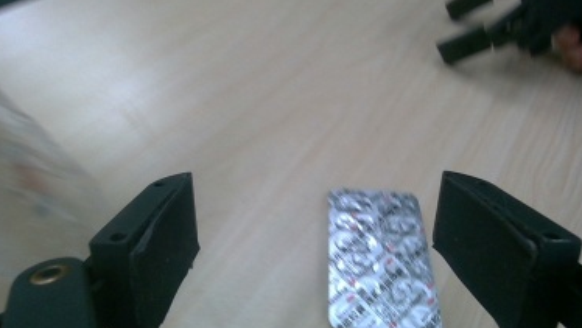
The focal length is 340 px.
Estimate depth: the silver blister pack at [380, 257]. Give it in cm. Return JSON.
Answer: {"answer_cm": 19.5}
Can you tell how far point [361, 2] is from the camera? Give it in cm. Return JSON.
Answer: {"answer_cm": 39.7}
Please report the distance between the lens and point [203, 143]. Give it in cm. Return JSON.
Answer: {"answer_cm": 25.5}
Given point [567, 109] and point [439, 55], return the one closer to the camera. Return JSON.
Answer: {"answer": "point [567, 109]"}
